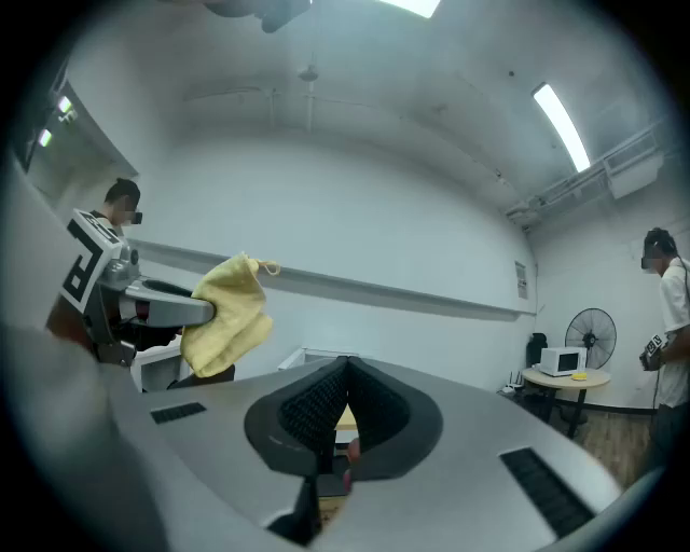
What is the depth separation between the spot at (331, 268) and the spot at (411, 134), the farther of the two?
That's about 0.24 metres.
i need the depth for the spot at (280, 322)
Around 1.17 metres.
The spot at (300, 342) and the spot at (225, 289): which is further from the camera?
That would be the spot at (300, 342).
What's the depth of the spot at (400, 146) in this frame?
1.61 metres from the camera.
